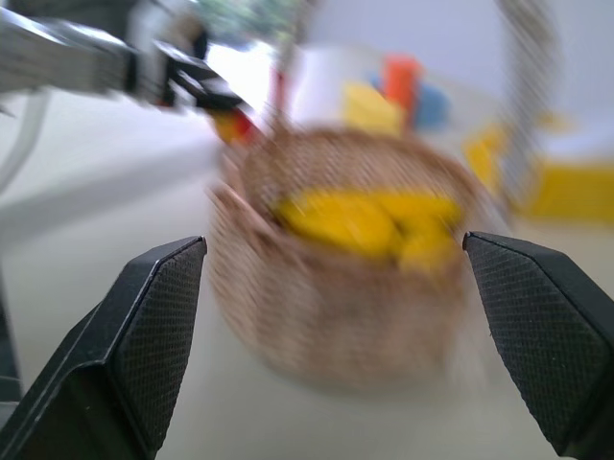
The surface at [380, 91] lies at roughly 53.0 cm from the camera.
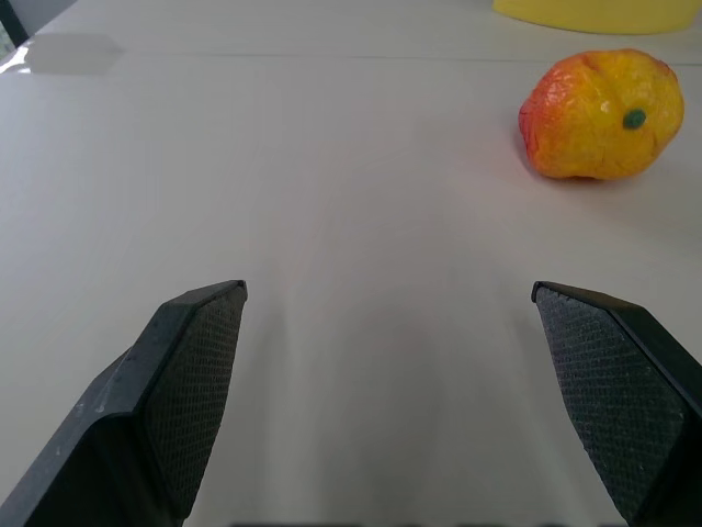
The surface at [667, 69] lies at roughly 16.2 cm from the camera.
